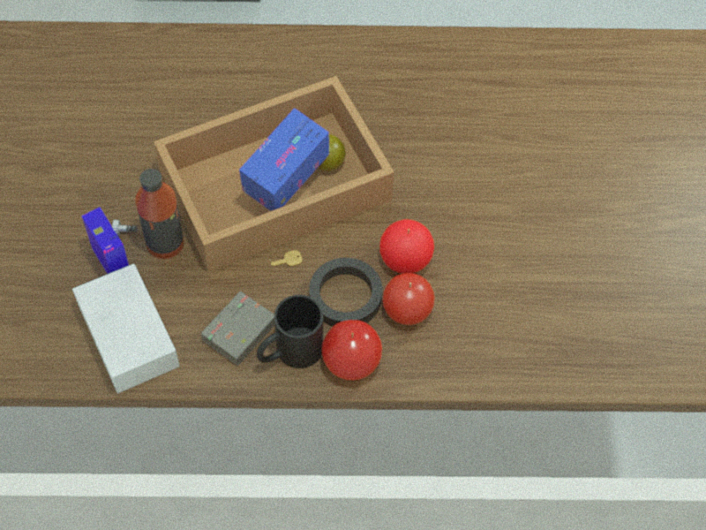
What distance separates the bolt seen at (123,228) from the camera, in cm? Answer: 176 centimetres
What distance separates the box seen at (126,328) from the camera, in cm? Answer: 163 centimetres
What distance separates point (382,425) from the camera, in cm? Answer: 257 centimetres
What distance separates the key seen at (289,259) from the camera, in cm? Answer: 175 centimetres
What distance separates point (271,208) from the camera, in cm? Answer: 174 centimetres
